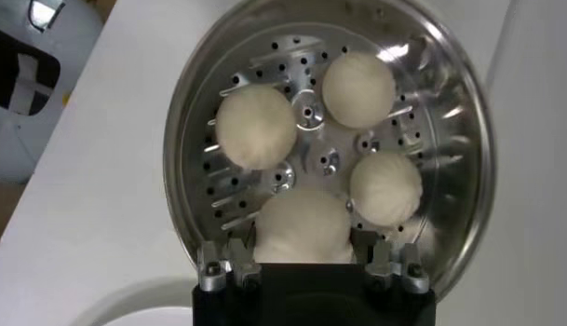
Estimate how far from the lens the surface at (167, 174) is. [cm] 21.4
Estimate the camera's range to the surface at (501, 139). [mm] 498
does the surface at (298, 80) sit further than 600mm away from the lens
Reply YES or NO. NO
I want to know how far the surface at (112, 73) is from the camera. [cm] 40.7
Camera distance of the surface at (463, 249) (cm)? 27.4
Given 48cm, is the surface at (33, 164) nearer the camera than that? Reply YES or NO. NO
